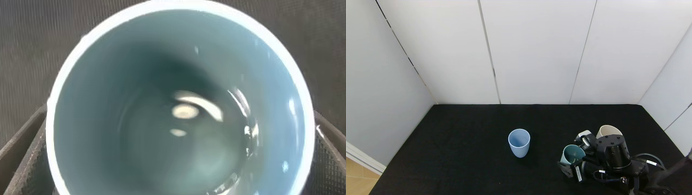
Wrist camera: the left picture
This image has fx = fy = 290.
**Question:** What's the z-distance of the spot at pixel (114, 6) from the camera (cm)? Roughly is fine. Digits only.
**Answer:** 19

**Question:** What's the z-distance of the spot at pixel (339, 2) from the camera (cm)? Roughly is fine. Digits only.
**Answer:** 19

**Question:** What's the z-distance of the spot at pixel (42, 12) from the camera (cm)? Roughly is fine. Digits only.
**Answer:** 20

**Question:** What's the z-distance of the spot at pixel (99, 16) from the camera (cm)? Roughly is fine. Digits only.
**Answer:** 19

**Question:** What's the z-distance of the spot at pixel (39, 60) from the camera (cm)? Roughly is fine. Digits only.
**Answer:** 19

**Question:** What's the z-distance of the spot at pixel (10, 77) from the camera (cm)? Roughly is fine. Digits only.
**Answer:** 19

